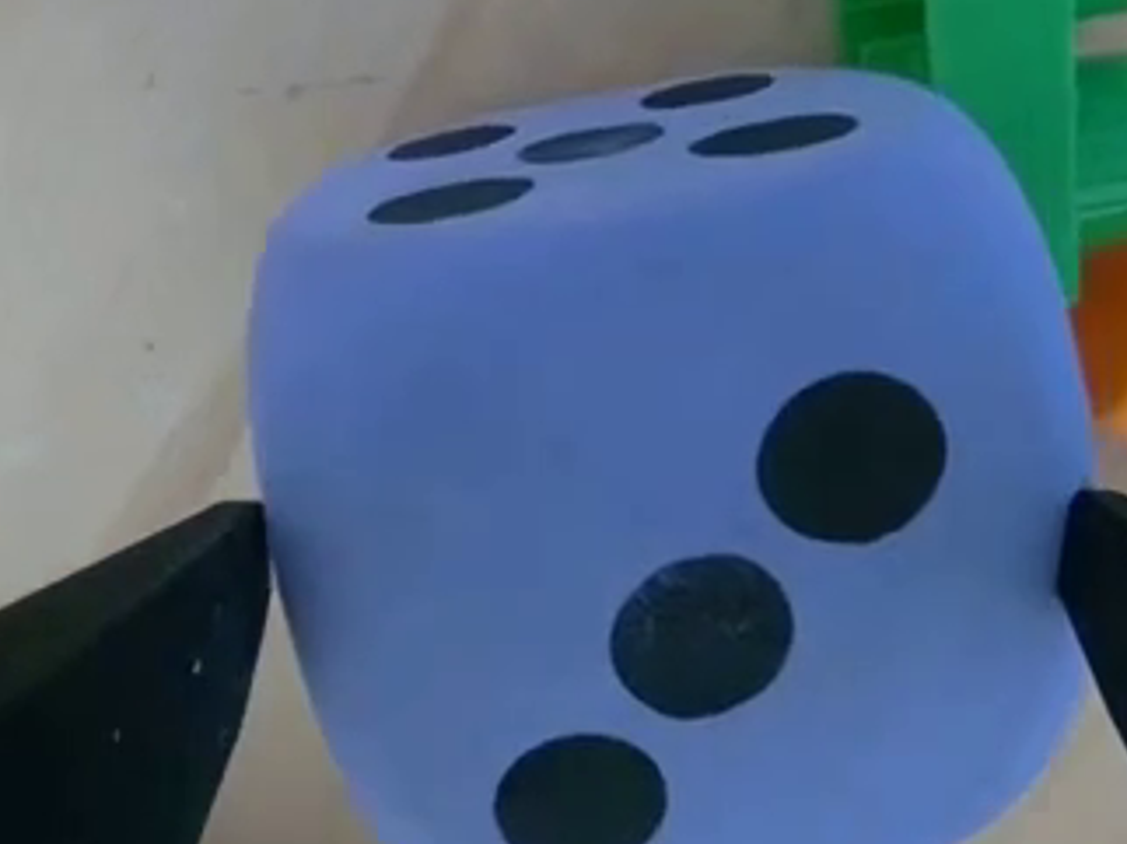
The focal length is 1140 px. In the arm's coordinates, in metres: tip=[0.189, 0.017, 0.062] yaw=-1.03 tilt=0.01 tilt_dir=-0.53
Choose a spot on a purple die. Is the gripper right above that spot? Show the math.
Purple die: pixel (673, 414)
Spot straight below the gripper: (659, 531)
Gap right in the picture ~ 0.000 m
Gap up in the picture ~ 0.015 m
Picture right, in the arm's axes = (cos(yaw), sin(yaw)) = (cos(-1.03), sin(-1.03)) = (0.515, -0.857)
Picture up, in the arm's axes = (-sin(yaw), cos(yaw)) = (0.857, 0.515)
Move = gap right * picture right + gap up * picture up = 0.000 * (0.515, -0.857) + 0.015 * (0.857, 0.515) = (0.013, 0.008) m
Goal = tip + move = (0.189, 0.017) + (0.013, 0.008) = (0.202, 0.025) m
Length of the move = sqrt(0.013**2 + 0.008**2) = 0.015 m
Lined up (within 0.02 m)? 0.015 < 0.02, so yes
